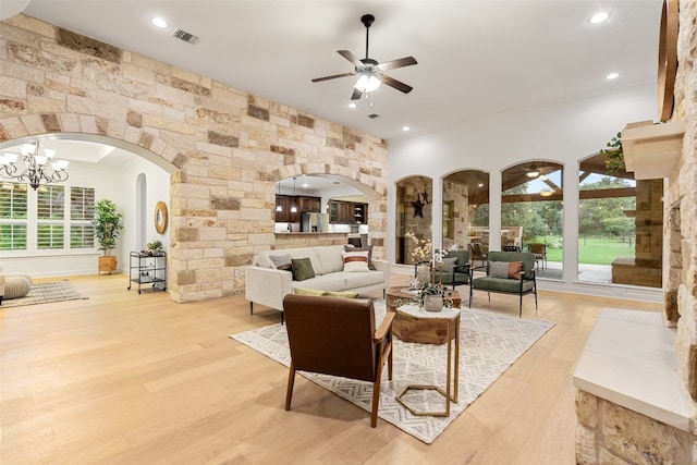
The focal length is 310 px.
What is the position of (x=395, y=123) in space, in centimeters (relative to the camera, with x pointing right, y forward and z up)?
(110, 729, 254)

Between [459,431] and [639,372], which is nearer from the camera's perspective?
[639,372]

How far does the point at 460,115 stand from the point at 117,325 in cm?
708

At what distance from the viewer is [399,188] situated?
8695 mm

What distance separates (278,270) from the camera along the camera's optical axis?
13.3 ft

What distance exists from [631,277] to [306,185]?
959 cm

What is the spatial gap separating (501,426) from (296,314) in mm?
1476

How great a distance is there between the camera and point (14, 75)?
3555mm

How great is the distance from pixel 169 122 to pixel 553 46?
5.52 metres

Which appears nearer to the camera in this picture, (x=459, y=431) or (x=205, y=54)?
(x=459, y=431)

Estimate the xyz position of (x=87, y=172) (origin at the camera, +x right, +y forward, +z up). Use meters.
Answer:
(-7.01, 8.41, 1.61)

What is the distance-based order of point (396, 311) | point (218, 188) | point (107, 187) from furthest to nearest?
point (107, 187), point (218, 188), point (396, 311)

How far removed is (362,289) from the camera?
4871mm

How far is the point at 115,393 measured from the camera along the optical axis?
2.35 meters

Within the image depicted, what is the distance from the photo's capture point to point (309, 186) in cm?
1227

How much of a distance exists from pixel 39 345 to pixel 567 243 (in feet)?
25.9

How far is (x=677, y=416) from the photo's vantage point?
1169 mm

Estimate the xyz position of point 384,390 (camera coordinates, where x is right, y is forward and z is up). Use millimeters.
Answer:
(279, 2396, -1209)

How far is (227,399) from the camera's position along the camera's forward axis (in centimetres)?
228

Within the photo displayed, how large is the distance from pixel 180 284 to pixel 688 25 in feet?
18.7

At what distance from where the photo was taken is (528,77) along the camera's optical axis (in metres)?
5.01

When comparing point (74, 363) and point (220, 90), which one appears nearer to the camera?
point (74, 363)

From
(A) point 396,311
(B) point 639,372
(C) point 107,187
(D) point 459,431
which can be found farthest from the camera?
(C) point 107,187
